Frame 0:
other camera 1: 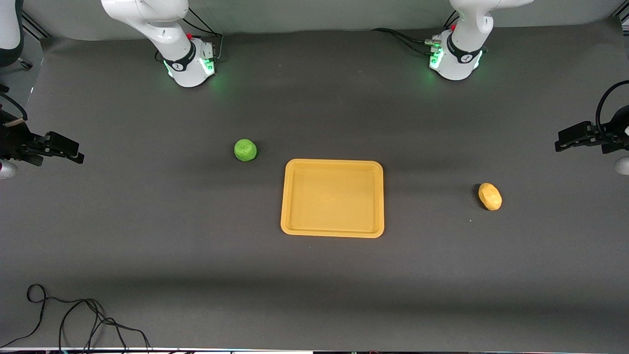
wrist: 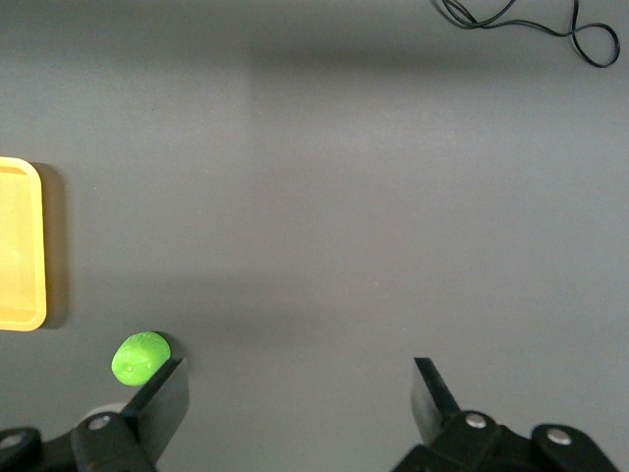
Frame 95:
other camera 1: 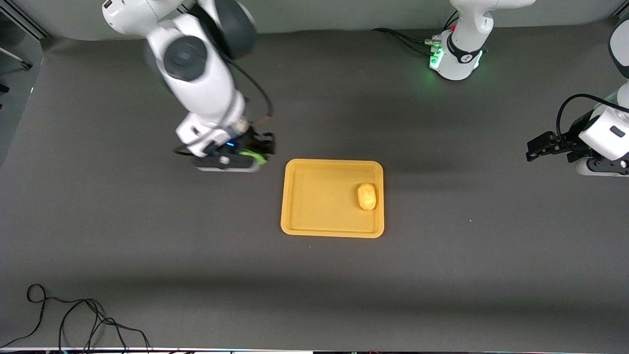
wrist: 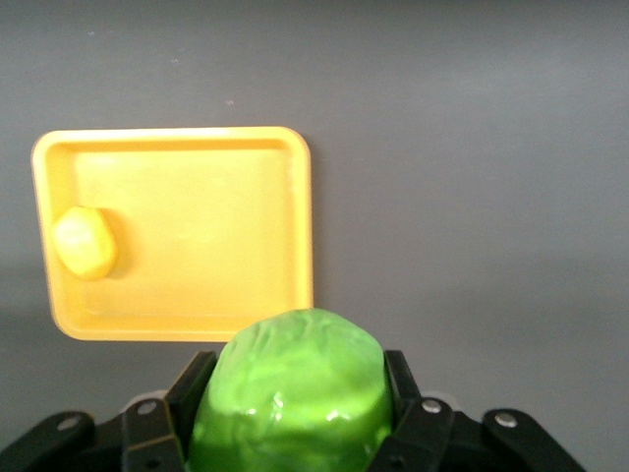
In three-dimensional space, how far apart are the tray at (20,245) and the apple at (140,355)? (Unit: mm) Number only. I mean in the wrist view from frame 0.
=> 266
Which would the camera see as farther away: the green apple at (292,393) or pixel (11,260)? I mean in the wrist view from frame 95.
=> pixel (11,260)
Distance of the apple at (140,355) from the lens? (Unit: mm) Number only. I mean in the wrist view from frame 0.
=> 557
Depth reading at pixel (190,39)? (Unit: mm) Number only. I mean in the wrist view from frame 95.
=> 451
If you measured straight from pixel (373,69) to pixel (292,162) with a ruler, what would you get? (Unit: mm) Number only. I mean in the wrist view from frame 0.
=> 177
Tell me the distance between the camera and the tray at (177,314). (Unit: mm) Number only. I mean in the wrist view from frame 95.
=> 508
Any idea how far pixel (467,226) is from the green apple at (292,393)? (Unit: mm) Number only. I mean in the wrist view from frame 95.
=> 414
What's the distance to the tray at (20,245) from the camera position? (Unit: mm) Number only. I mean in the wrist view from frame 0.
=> 594
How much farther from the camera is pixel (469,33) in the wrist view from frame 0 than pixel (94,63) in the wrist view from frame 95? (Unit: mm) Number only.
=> 74
